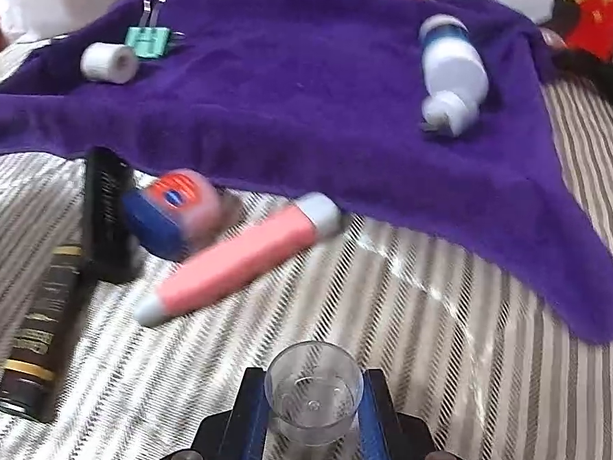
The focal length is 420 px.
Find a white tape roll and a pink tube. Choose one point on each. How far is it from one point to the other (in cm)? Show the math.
White tape roll: pixel (105, 62), depth ≈ 23.3 cm
Pink tube: pixel (227, 267), depth ≈ 14.9 cm
Offset in the image plane ≈ 17.7 cm
Depth offset = 23.3 - 14.9 = 8.4 cm
Straight-line distance = √(offset in the image plane² + depth offset²) = √(17.7² + 8.4²) = 19.6 cm
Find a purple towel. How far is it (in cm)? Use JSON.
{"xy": [292, 90], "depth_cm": 23.4}
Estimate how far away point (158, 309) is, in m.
0.143
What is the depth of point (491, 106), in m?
0.226
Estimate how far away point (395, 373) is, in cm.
13.5
